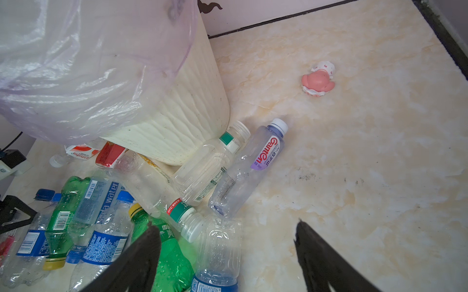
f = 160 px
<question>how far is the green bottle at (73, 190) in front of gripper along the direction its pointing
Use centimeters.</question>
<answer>20.6 centimeters</answer>
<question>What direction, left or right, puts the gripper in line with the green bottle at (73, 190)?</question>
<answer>left</answer>
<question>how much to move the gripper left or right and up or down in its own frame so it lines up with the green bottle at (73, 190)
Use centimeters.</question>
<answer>left: 33.6 centimeters; down: 16.0 centimeters</answer>
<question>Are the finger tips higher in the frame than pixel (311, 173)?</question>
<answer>no</answer>
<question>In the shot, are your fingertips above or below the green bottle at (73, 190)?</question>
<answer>below</answer>
